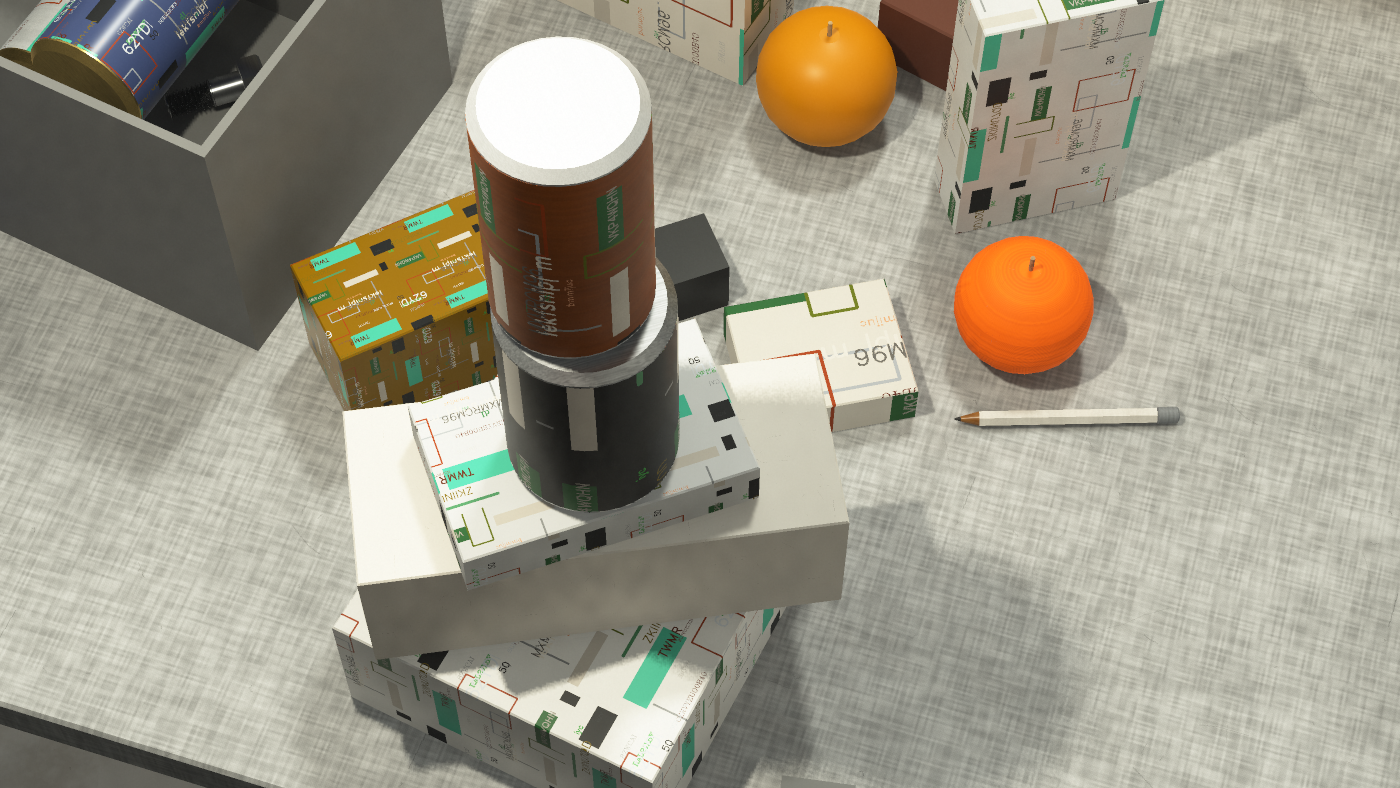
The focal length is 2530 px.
<question>Pixel 699,627 is how far from the cube at pixel 694,265?</question>
<answer>23 cm</answer>
<question>Of the can at pixel 564,194 and the pencil at pixel 1073,416, which is a longer way from the camera?</question>
<answer>The pencil</answer>
<question>What's the distance to the box at pixel 401,309 from the camera position?</question>
<answer>125 cm</answer>
<question>How far away from the viewer does the cube at pixel 694,265 sit?</question>
<answer>131 cm</answer>
<question>Need depth of pixel 25,672 from the camera.</question>
<answer>123 cm</answer>
<question>Compute the depth of pixel 319,156 in camera coordinates.</question>
<answer>129 cm</answer>
<question>Would you say pixel 159,118 sits under 68 cm away from the camera? Reply YES or NO.</question>
<answer>NO</answer>
<question>Less than 200 cm between the lens and pixel 383,337? Reply YES or NO.</question>
<answer>YES</answer>
